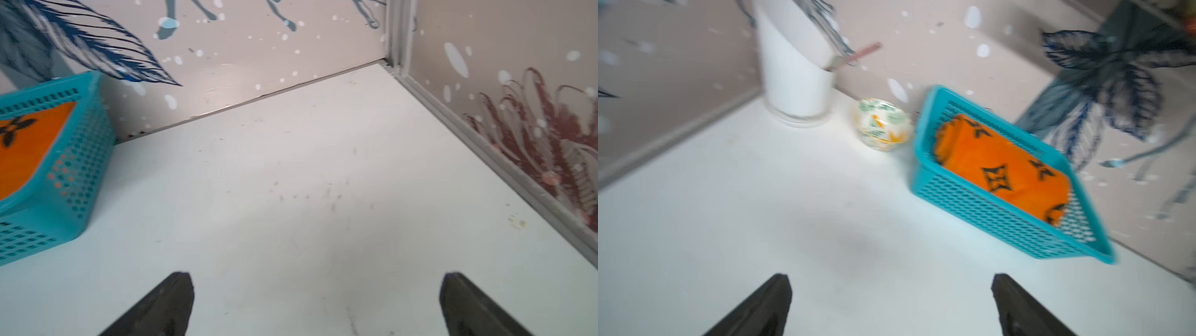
[request] How much approach distance remains between the fingertips and the basket at (21, 228)? Use meters. A rough figure will do.
[reply] 0.15
[request] What direction, left or right, puts the gripper in line with the basket at (21, 228)?
[reply] left
